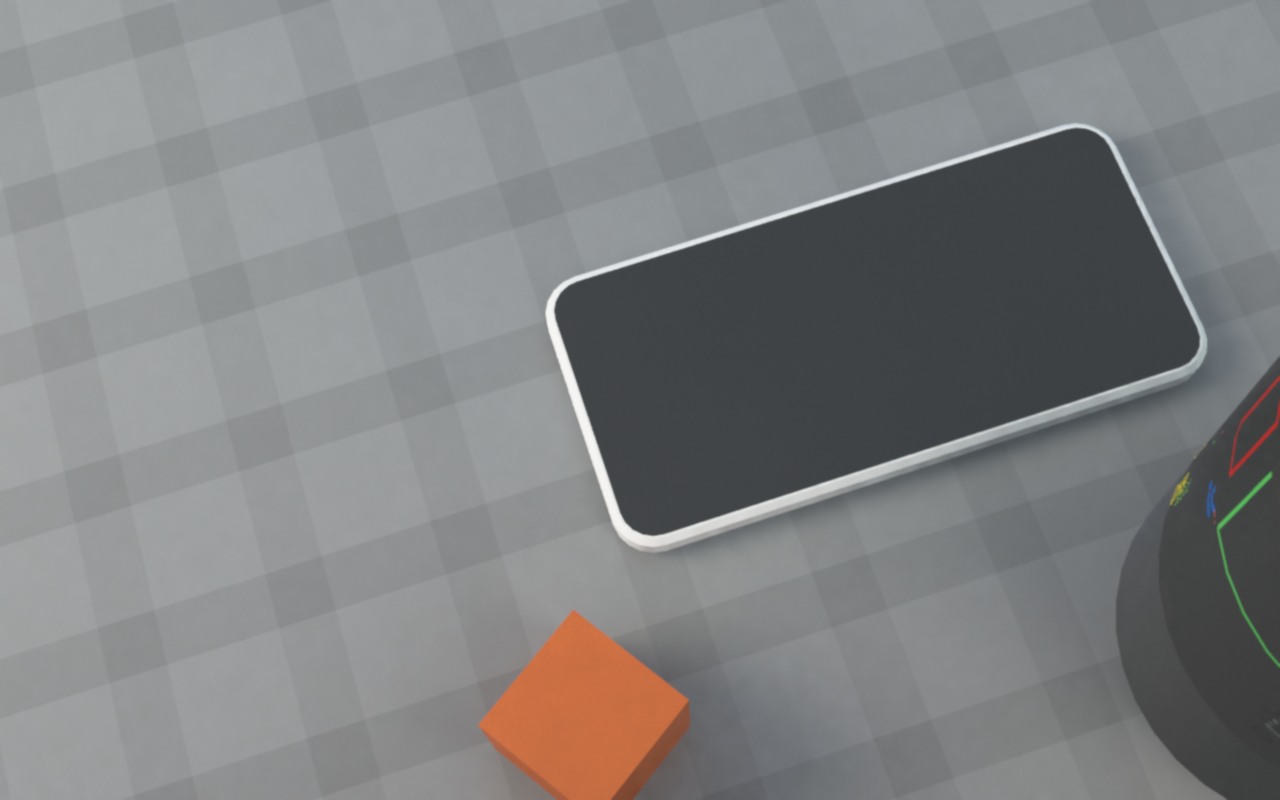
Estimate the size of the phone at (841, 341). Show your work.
Real size ≈ 14.6 cm
Endpoints: (581, 426), (1159, 239)
Apparent size = √((1159 − 581)² + (426 − 239)²) = 607 px
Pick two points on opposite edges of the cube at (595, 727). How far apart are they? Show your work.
Real size ≈ 3.6 cm
Endpoints: (523, 670), (652, 773)
Apparent size = √((652 − 523)² + (773 − 670)²) = 165 px
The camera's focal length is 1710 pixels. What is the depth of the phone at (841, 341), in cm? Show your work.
Distance = focal length × real size ÷ apparent size = 1710 × 14.6 ÷ 607 = 41.1 cm
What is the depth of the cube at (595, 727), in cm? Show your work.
Distance = focal length × real size ÷ apparent size = 1710 × 3.6 ÷ 165 = 37.3 cm
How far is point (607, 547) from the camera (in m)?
0.400
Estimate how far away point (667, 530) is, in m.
0.392
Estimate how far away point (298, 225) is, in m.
0.432
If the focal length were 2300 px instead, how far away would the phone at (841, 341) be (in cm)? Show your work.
Distance = focal length × real size ÷ apparent size = 2300 × 14.6 ÷ 607 = 55.3 cm
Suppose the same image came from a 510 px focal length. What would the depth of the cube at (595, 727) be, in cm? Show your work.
Distance = focal length × real size ÷ apparent size = 510 × 3.6 ÷ 165 = 11.1 cm
